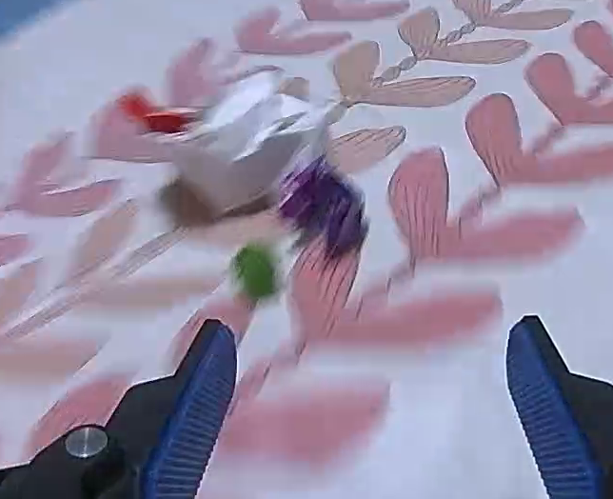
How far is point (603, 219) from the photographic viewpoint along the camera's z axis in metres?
0.252

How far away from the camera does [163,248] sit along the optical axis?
28.5cm

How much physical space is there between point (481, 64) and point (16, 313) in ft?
1.041

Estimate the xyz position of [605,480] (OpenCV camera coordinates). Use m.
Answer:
(0.041, 0.034, 0.071)

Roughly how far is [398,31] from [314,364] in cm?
28.4

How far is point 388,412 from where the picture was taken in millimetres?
207

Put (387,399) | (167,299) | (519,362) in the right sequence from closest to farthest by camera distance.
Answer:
1. (519,362)
2. (387,399)
3. (167,299)

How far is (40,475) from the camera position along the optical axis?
0.074 meters

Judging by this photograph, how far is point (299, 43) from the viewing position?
0.424m

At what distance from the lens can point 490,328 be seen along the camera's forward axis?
22.5 centimetres

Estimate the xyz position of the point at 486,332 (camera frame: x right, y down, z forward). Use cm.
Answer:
(7.1, 3.4, 22.4)

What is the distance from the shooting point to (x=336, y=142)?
334 mm

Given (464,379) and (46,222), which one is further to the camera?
(46,222)

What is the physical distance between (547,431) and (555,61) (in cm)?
32.8

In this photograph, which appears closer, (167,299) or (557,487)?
(557,487)

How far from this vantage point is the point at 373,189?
0.298 meters

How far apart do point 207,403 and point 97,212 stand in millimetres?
235

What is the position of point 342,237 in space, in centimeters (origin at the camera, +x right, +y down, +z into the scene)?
(1.7, -0.6, 27.4)

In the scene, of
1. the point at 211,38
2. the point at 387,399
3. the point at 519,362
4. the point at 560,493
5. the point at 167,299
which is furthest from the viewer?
the point at 211,38

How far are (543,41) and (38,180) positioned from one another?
1.164 ft

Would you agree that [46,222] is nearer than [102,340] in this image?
No

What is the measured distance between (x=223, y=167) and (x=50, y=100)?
0.775 feet

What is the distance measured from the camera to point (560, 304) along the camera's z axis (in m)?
0.227
